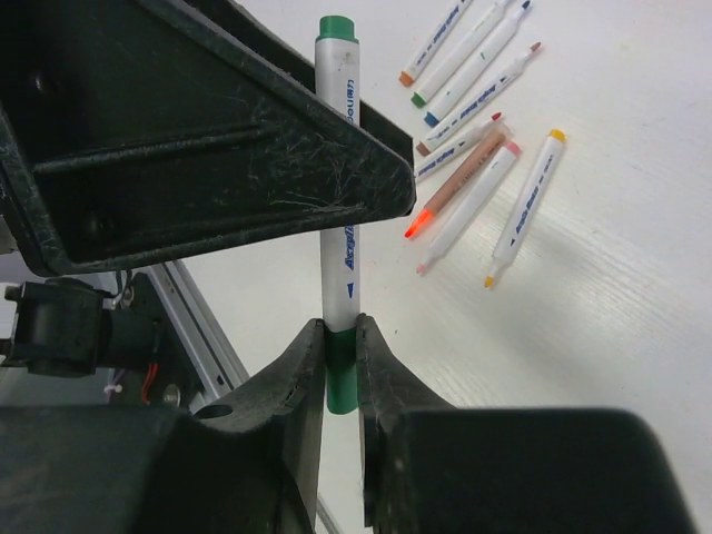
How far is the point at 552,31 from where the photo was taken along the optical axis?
1.012 ft

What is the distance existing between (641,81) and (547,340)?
170mm

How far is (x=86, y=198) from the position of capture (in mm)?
102

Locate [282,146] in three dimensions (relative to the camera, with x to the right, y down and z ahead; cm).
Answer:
(-1.7, -2.8, 10.1)

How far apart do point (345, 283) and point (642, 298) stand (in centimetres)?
19.0

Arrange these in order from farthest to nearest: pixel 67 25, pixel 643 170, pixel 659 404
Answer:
1. pixel 643 170
2. pixel 659 404
3. pixel 67 25

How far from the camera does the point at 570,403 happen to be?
0.250 m

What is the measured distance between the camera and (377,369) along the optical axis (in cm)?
9.6

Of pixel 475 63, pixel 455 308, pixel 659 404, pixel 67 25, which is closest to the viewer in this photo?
pixel 67 25

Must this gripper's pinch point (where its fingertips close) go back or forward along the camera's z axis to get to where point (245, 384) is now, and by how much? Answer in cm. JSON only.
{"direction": "back", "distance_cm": 5.9}

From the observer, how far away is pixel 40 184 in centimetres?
9.3

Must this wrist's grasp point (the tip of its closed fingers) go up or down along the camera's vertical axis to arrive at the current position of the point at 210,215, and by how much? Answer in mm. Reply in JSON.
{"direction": "up", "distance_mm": 33}

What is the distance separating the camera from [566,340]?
259mm

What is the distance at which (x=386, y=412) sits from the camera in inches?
2.82

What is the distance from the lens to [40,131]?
93 mm

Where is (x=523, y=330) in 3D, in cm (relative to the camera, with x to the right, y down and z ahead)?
(10.4, 3.8, 27.5)

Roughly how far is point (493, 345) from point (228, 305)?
0.906 feet

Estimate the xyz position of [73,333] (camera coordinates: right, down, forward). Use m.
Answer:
(-0.260, 0.058, 0.398)

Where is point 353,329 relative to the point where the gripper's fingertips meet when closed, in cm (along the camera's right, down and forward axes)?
(0.4, 0.0, -0.4)

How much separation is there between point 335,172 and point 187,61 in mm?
39

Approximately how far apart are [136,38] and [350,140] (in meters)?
0.050

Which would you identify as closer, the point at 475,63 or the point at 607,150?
the point at 607,150

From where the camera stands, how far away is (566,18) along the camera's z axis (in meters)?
0.304

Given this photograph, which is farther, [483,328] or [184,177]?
[483,328]

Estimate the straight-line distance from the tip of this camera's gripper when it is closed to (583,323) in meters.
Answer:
0.174

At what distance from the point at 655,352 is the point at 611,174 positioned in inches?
4.24

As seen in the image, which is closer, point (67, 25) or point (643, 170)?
point (67, 25)
